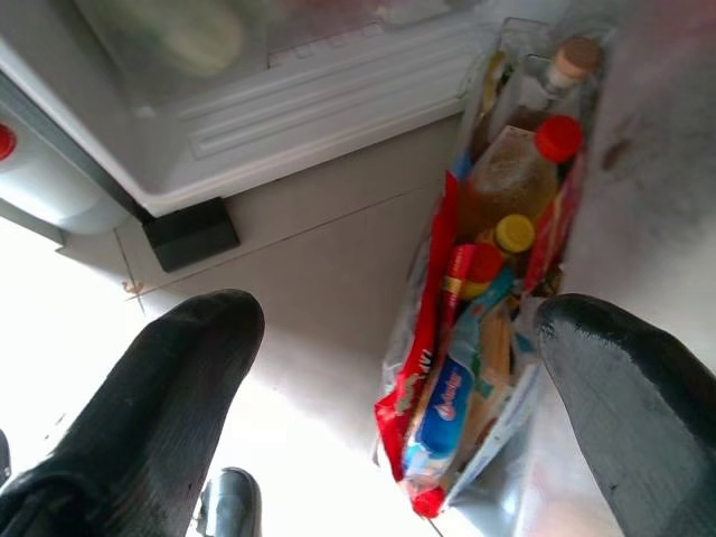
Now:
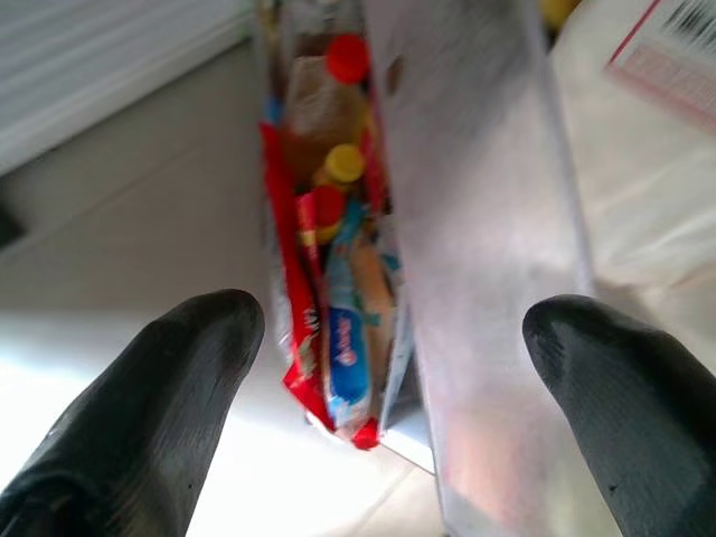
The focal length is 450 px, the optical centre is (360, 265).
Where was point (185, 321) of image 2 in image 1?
on the gripper
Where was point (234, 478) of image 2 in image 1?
[350, 525]
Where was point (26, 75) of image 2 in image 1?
[286, 118]
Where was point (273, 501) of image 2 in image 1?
out of view
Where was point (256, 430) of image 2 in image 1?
[382, 485]
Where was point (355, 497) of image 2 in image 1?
out of view
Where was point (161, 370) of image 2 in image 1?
on the gripper
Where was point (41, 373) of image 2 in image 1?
hidden
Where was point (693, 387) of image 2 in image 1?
on the gripper
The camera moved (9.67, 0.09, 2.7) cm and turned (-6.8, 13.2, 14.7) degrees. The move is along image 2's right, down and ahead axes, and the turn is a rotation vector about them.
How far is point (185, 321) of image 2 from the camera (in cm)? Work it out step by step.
Same point in image 1: it moves with the camera, so can't triangulate
Depth: about 7.7 cm
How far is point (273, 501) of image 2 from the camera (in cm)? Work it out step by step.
Same point in image 1: out of view, so can't triangulate
Depth: about 61.5 cm
